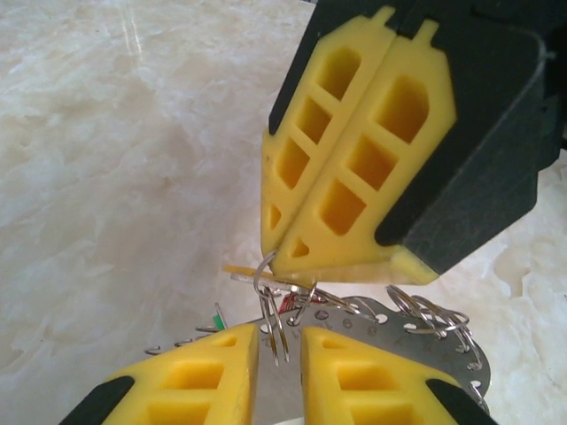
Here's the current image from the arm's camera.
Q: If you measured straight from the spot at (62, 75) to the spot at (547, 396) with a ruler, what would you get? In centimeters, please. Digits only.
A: 49.1
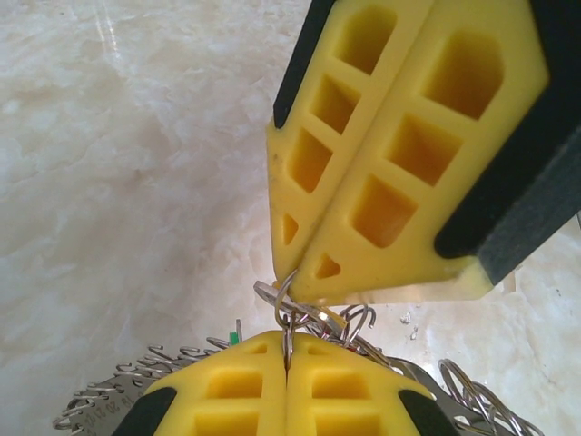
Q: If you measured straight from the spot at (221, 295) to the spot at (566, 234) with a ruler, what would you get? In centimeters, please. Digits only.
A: 29.0
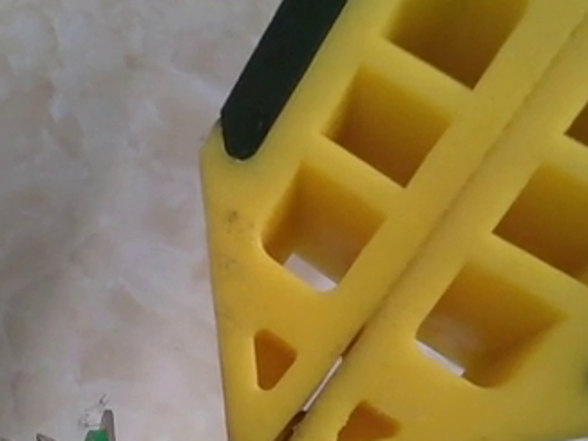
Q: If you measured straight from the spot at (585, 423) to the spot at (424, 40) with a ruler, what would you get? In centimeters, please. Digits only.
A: 4.2
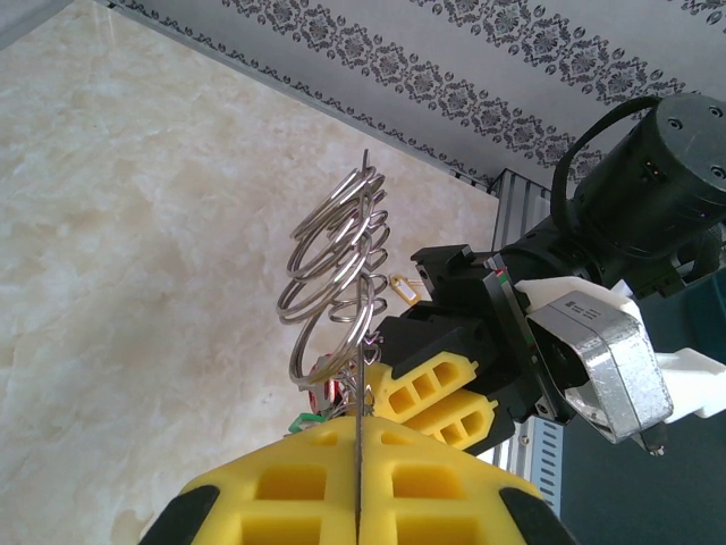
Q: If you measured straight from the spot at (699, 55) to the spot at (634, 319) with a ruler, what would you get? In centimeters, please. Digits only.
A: 60.5
